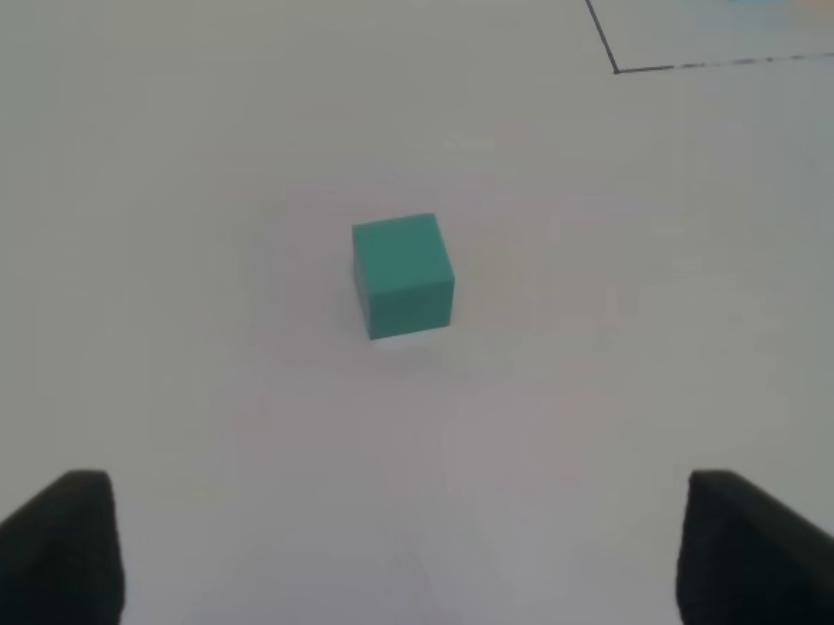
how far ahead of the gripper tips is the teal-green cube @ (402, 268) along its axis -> Around 0.255 m forward.
